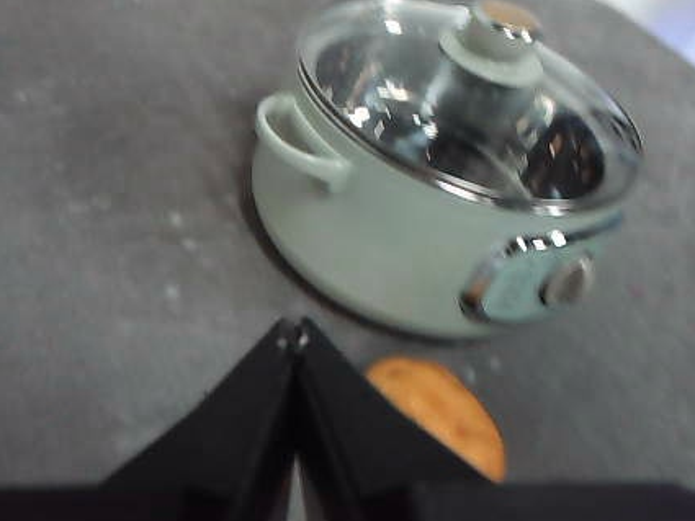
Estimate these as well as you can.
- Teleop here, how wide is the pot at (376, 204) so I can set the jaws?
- about 21.6 centimeters
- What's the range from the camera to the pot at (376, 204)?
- about 42.2 centimeters
